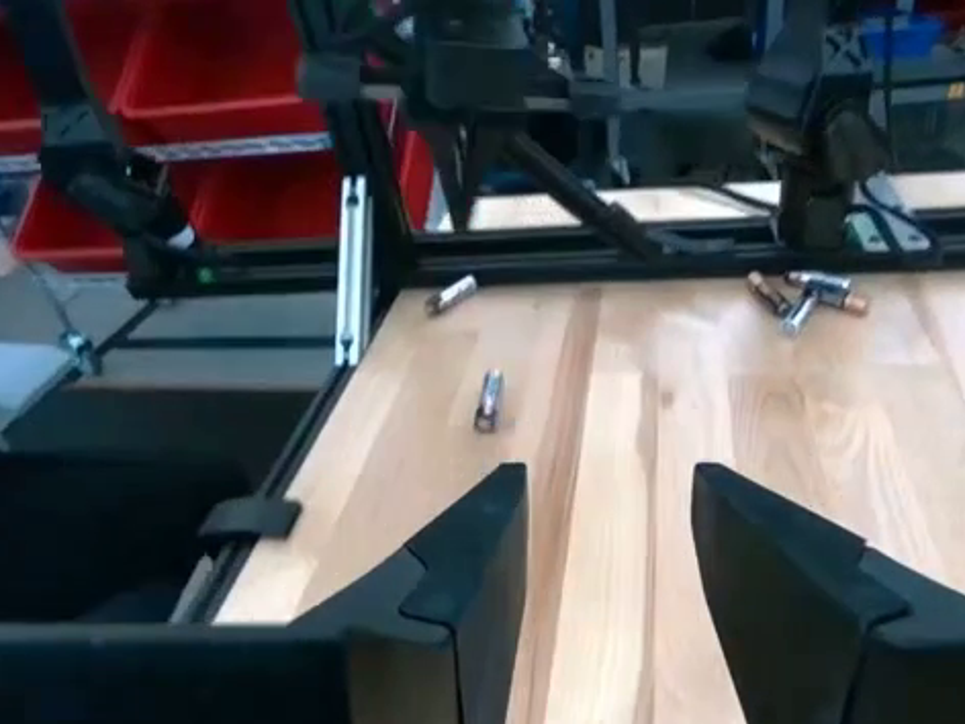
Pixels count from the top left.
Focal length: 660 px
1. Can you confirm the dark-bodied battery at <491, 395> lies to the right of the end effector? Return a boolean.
false
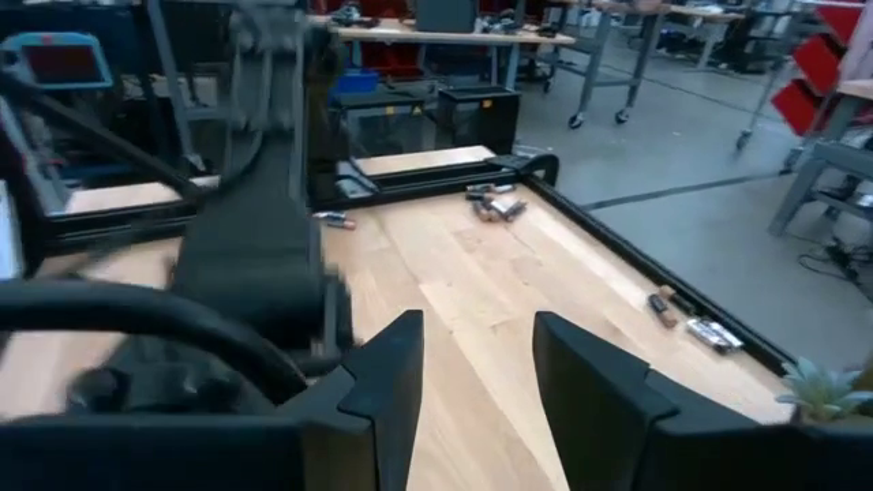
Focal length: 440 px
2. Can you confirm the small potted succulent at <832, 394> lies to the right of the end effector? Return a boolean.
true
